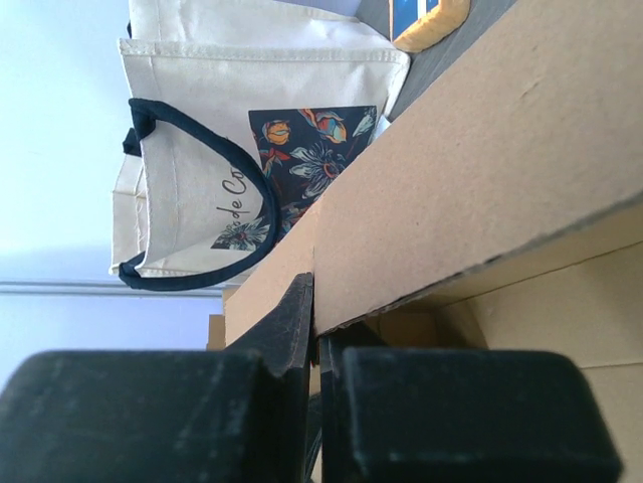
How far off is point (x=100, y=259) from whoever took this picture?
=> 85.6cm
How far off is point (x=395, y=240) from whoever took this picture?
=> 9.0cm
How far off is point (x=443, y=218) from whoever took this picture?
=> 7.7cm
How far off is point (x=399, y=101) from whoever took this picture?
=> 40.1cm
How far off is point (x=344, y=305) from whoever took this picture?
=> 10.1cm
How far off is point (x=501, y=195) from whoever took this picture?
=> 6.5cm
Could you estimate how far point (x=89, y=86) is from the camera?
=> 54.5cm
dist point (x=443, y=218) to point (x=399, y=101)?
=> 35.7cm
